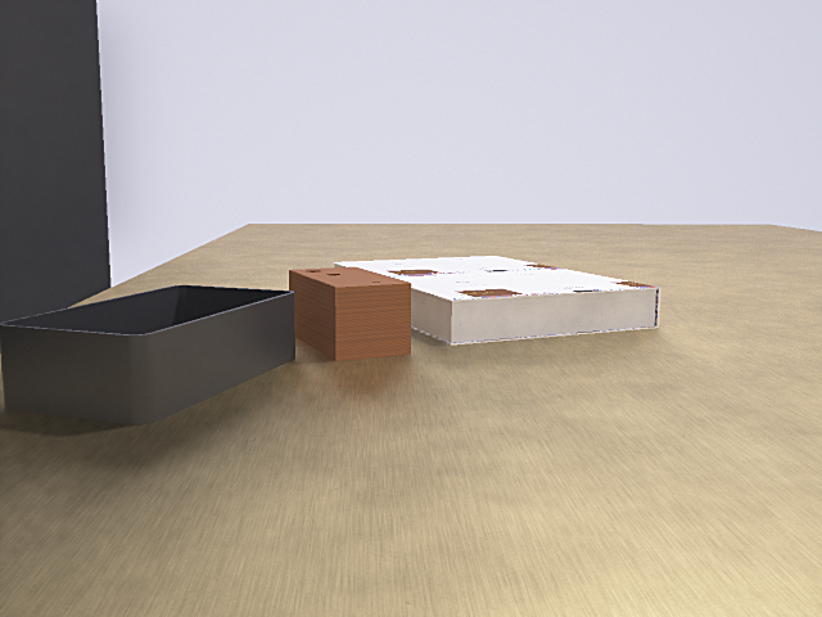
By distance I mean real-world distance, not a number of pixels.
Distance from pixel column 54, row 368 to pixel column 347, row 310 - 16.9 centimetres
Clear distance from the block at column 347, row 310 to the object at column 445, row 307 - 3.4 centimetres
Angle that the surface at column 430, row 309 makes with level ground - 90 degrees
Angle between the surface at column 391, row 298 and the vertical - 0 degrees
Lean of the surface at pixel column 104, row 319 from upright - 0 degrees
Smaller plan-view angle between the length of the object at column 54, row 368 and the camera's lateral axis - 71 degrees
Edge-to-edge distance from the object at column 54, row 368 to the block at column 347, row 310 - 1.9 centimetres
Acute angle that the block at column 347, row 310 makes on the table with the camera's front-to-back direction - 25 degrees
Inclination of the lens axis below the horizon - 9 degrees
